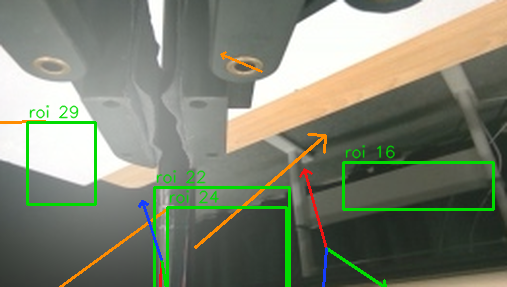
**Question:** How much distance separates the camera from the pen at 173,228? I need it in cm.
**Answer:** 9.1

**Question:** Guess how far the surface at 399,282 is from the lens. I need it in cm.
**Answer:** 114.9

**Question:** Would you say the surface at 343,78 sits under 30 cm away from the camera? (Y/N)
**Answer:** N

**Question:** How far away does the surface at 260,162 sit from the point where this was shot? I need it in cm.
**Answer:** 229.5

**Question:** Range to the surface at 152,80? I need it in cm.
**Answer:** 8.9

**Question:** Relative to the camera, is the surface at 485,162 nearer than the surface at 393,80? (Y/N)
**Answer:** N

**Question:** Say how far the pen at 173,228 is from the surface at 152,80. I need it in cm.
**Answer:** 3.2

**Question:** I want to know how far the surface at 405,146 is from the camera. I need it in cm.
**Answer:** 225.1

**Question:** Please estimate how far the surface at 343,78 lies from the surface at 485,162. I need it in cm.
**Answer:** 133.1

